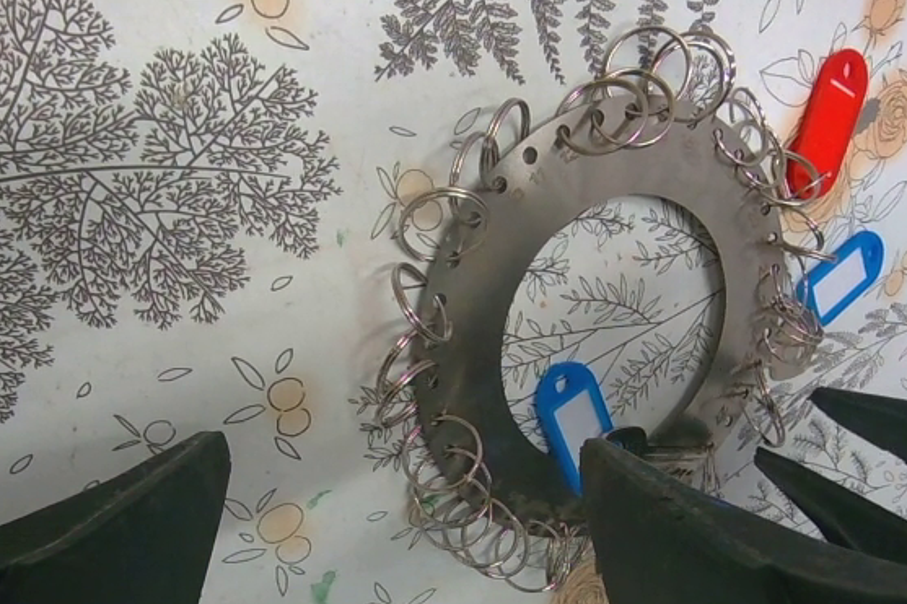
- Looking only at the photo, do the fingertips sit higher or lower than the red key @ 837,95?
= lower
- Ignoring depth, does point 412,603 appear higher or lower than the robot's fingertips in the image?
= lower
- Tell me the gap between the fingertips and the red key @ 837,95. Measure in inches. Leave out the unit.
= 7.5
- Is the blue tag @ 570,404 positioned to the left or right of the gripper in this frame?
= right
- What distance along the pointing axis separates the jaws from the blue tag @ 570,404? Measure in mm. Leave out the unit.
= 39
